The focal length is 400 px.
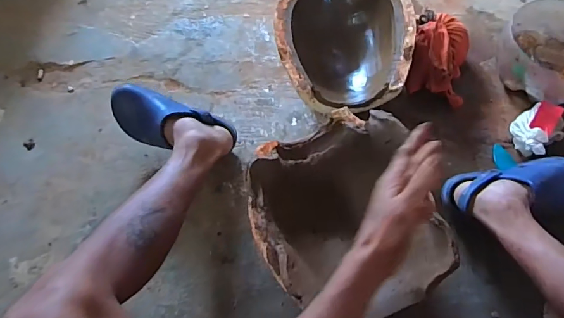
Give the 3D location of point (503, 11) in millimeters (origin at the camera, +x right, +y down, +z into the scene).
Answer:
(605, -401, 1027)

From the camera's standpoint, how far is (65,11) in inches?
42.66

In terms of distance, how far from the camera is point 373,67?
886 millimetres

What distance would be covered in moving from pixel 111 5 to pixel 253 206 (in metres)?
0.77

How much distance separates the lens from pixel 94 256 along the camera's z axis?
546mm

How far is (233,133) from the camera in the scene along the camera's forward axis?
83.9 centimetres

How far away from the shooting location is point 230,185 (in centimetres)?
84.6

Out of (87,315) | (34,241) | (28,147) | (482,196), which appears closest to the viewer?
(87,315)

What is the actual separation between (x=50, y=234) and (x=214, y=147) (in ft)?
1.18

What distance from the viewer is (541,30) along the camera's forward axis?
951mm

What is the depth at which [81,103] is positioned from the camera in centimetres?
95.4

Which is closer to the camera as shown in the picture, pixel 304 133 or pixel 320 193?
pixel 320 193

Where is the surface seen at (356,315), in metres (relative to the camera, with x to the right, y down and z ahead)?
(0.079, 0.163, 0.422)

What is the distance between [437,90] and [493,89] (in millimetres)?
165

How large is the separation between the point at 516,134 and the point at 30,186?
39.87 inches

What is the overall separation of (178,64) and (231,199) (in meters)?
0.39

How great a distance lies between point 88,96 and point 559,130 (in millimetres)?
1054

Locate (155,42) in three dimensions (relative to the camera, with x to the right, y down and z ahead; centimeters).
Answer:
(-32.2, -30.0, 103.4)

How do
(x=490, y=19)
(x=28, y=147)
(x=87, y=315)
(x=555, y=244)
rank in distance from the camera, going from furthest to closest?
1. (x=490, y=19)
2. (x=28, y=147)
3. (x=555, y=244)
4. (x=87, y=315)

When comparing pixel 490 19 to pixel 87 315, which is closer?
pixel 87 315

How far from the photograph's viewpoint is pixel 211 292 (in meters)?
0.76

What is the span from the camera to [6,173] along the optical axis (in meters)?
0.89

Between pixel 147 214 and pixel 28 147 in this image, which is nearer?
pixel 147 214
